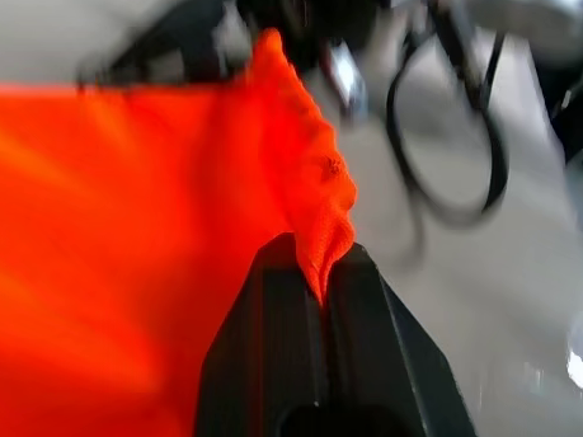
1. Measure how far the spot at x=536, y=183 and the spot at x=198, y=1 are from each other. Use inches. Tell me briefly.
8.5 inches
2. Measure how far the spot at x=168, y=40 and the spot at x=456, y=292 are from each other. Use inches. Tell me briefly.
5.8 inches
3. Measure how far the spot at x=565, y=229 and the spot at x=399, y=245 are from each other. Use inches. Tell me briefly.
4.7 inches
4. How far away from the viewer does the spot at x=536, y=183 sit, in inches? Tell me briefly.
Looks like 11.6 inches.
